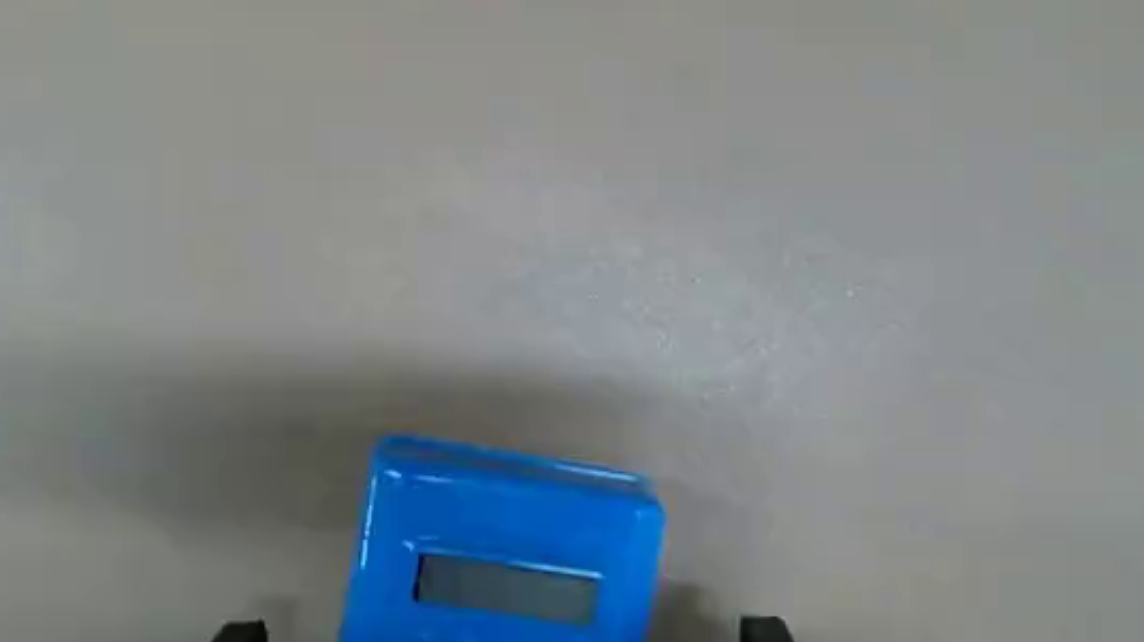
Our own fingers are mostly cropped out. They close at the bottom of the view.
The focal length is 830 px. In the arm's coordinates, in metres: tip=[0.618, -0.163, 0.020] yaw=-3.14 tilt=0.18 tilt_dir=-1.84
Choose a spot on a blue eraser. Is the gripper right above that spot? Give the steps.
Blue eraser: at (491, 626)
Going straight down, the gripper lands at: (512, 627)
Offset right in the image ≈ -0.003 m
Offset up in the image ≈ 0.006 m
Image right, in the arm's axes = (cos(yaw), sin(yaw)) = (cos(-3.14), sin(-3.14)) = (-1.000, -0.002)
Image up, in the arm's axes = (-sin(yaw), cos(yaw)) = (0.002, -1.000)
Move = offset right * image right + offset up * image up = -0.003 * (-1.000, -0.002) + 0.006 * (0.002, -1.000) = (0.003, -0.006) m
Target = tip + move = (0.618, -0.163) + (0.003, -0.006) = (0.621, -0.169) m
Distance to move = sqrt(0.003^2 + (-0.006)^2) = 0.007 m
Lined up (within 0.02 m)? 0.007 < 0.02, so yes
